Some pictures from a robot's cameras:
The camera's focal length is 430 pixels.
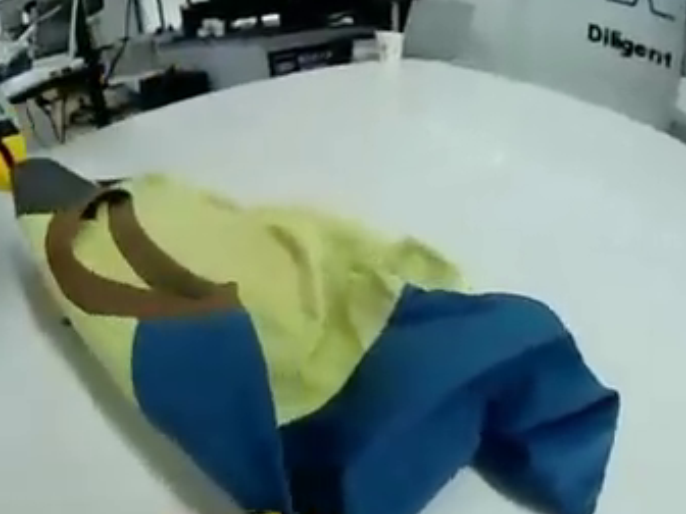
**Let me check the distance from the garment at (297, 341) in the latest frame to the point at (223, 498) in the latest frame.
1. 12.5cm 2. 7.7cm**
2

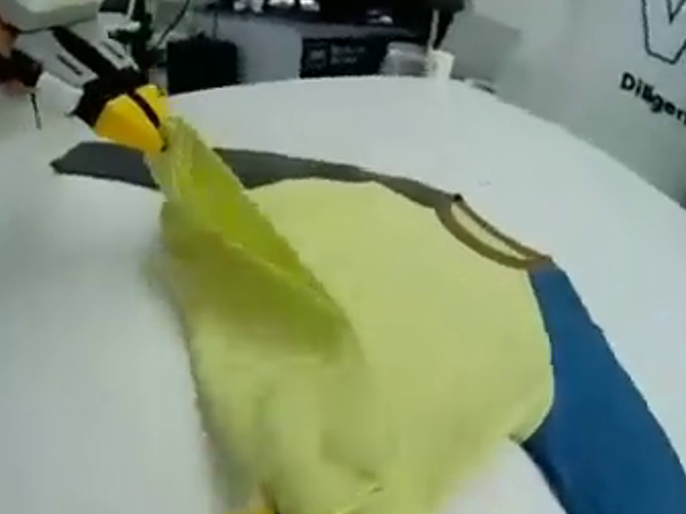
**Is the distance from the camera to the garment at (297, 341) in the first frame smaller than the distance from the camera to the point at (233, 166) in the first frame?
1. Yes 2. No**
1

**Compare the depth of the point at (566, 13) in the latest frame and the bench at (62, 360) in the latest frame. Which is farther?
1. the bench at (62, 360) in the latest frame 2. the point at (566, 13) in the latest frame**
2

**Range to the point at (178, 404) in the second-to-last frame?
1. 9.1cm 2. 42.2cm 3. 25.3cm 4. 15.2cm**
4

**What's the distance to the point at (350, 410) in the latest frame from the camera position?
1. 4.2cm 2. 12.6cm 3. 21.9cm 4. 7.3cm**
3

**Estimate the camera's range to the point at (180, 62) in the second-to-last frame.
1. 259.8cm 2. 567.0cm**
1

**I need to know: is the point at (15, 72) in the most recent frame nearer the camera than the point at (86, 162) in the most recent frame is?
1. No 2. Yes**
2

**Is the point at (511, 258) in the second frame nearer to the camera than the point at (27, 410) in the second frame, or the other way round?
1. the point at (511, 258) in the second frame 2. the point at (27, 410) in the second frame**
2

